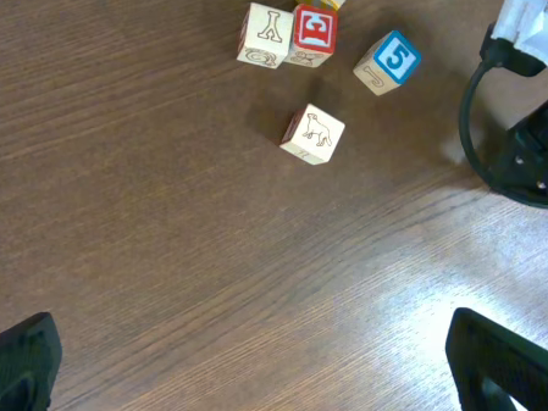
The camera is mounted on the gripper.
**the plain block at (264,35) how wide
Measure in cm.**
3.3 cm.

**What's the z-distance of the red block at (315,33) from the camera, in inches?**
10.6 in.

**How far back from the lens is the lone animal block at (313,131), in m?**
0.268 m.

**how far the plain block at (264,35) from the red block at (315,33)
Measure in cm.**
3.7 cm.

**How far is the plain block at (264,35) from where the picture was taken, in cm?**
26.2 cm.

